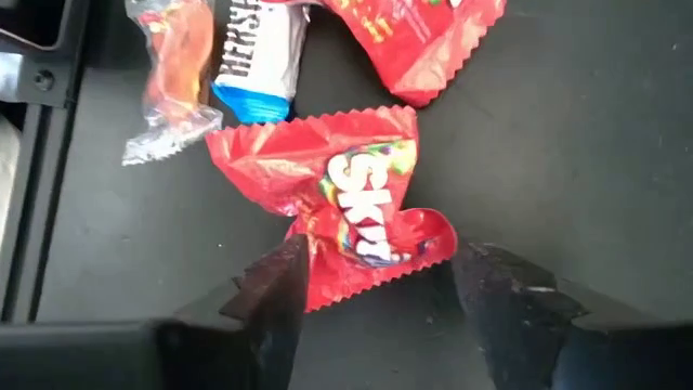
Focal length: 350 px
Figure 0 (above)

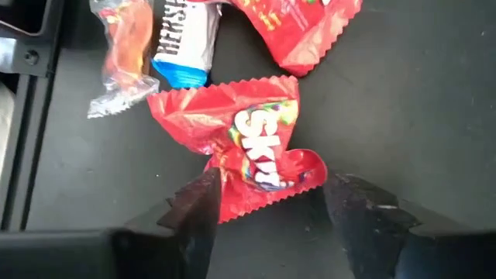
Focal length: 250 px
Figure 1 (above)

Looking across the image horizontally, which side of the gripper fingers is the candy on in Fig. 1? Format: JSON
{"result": "left"}
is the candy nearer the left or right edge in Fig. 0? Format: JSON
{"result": "left"}
